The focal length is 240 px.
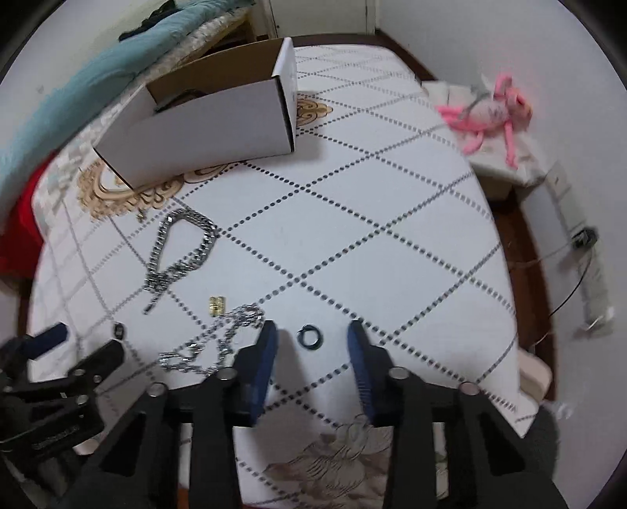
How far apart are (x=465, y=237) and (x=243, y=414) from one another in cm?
15.7

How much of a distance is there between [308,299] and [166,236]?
0.394ft

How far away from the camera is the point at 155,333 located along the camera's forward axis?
0.439 ft

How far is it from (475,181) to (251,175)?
0.580 feet

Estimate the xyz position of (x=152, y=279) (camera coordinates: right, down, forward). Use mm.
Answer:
(-116, 10, 149)

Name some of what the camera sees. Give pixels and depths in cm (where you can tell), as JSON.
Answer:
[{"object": "pink plush toy", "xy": [490, 110], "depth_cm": 41.8}, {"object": "small gold clasp", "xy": [216, 305], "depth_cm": 13.7}, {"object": "white cardboard box", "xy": [204, 129], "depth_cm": 14.2}, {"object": "thin silver chain", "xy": [212, 345]}, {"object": "thick silver chain", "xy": [180, 251]}]

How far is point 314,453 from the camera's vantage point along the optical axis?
10.2 centimetres

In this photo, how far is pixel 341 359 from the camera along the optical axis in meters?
0.120

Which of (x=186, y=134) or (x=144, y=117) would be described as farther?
(x=144, y=117)

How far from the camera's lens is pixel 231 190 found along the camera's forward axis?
168 millimetres

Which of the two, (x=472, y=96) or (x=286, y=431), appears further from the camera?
(x=472, y=96)

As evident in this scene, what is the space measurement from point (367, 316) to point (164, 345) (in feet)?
0.422

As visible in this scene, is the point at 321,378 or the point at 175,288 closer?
the point at 321,378

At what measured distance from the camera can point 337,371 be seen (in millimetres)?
118

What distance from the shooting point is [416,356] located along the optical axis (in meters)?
0.115

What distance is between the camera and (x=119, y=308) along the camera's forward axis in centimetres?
14.3

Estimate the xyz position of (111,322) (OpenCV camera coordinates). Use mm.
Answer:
(-160, 45, 140)

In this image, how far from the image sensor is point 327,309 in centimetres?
13.0
